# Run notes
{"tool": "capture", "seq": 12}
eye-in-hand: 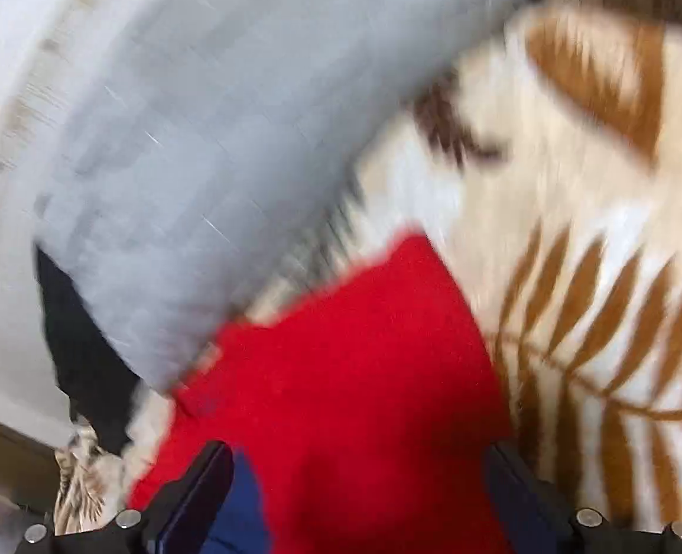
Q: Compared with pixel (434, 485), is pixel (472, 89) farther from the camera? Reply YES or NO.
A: YES.
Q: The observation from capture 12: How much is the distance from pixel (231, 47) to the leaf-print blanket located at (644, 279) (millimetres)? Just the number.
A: 347
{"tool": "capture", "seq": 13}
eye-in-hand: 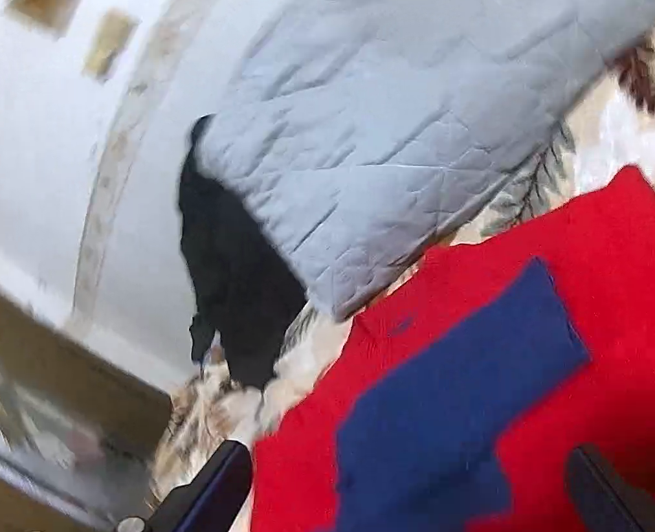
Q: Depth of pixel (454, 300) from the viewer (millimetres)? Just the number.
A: 274
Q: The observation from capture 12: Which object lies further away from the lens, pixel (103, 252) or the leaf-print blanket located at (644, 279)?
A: pixel (103, 252)
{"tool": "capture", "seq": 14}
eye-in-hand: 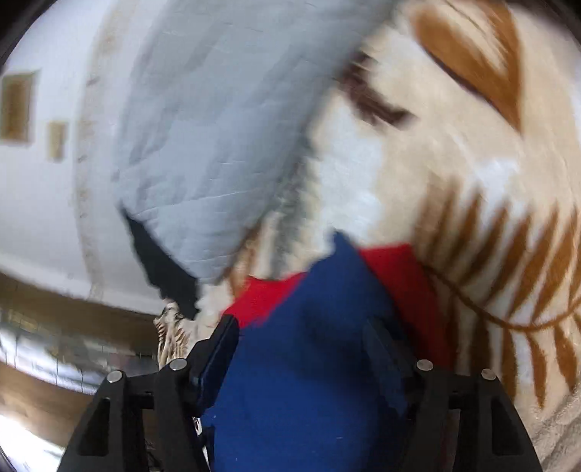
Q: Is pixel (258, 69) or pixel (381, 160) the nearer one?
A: pixel (381, 160)
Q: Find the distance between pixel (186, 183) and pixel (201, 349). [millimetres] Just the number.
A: 269
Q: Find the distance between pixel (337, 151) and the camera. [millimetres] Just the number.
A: 205
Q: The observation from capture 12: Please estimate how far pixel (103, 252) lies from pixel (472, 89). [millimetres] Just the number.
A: 376
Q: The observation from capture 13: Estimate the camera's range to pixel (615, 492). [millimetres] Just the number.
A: 60
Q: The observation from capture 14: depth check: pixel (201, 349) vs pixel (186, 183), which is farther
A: pixel (186, 183)
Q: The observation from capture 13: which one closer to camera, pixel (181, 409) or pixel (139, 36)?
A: pixel (139, 36)
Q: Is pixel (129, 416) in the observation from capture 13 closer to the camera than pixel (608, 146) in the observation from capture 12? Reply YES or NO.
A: NO.
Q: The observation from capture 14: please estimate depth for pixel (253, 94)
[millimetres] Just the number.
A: 220
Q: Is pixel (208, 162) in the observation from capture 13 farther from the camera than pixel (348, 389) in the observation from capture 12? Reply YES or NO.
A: YES.
